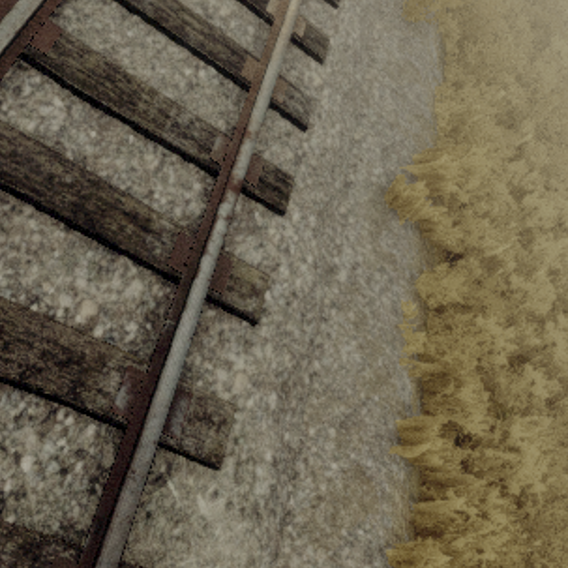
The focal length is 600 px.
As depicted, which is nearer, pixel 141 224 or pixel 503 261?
pixel 141 224

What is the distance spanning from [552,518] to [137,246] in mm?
4090

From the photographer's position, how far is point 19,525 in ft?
8.38

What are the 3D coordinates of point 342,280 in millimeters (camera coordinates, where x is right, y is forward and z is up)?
(463, 4753, 10)

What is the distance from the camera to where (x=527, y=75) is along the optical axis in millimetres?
9526

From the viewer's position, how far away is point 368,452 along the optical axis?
408 cm

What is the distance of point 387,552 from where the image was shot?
12.6 feet

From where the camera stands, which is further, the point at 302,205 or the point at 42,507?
the point at 302,205

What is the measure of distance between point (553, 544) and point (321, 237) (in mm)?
3217

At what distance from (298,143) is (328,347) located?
1.74m

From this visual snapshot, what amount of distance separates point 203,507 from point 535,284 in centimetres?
521

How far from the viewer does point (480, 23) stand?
935 cm

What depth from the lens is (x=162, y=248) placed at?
3668 millimetres

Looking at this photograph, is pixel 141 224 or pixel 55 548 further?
pixel 141 224

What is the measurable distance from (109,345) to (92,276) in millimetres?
447

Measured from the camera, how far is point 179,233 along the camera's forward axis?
3789 millimetres

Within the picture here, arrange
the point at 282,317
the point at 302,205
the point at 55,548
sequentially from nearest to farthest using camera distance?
the point at 55,548
the point at 282,317
the point at 302,205

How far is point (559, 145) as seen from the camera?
9448mm

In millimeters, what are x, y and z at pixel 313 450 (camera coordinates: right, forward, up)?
(199, 3845, -1106)

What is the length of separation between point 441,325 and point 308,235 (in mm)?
1764

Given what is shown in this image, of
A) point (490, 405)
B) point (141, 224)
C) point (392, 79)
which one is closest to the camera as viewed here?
point (141, 224)

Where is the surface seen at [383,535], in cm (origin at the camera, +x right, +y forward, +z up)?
(67, 388, -169)

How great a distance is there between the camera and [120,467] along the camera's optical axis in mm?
2880
